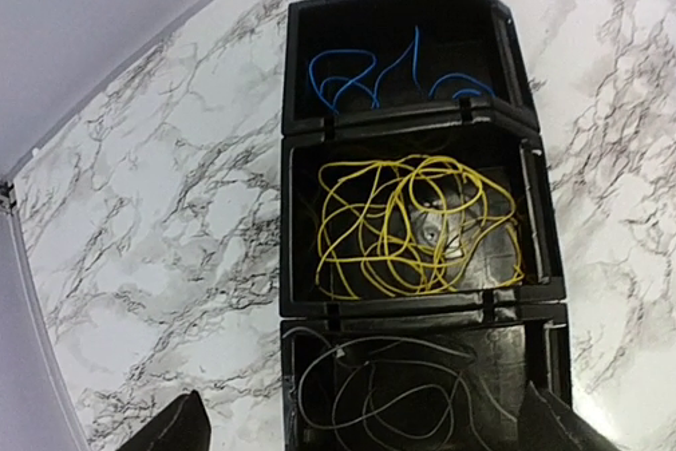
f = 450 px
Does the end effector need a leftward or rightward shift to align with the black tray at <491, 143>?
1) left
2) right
2)
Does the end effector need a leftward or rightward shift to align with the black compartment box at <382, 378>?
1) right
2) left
1)
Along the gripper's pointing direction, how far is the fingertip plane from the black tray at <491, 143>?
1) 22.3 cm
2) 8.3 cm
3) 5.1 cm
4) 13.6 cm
1)
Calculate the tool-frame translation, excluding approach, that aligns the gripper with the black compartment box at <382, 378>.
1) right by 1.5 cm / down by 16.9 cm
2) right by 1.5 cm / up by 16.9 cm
1)
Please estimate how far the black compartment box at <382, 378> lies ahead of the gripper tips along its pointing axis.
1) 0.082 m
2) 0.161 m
2)
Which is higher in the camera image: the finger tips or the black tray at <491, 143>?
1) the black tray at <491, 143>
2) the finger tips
1)
